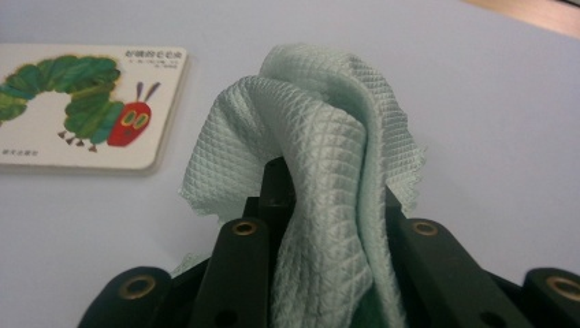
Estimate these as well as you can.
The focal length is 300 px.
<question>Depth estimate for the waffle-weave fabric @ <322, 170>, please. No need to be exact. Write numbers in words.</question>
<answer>Seven centimetres.</answer>
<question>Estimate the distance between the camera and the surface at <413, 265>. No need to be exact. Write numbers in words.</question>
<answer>Six centimetres.</answer>
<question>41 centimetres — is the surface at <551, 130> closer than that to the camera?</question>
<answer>Yes.</answer>
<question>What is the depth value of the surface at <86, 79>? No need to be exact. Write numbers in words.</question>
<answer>Twenty-five centimetres.</answer>
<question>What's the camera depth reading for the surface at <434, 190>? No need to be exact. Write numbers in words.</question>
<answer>Twenty centimetres.</answer>
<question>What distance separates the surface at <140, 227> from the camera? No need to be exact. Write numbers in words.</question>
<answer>Twenty centimetres.</answer>
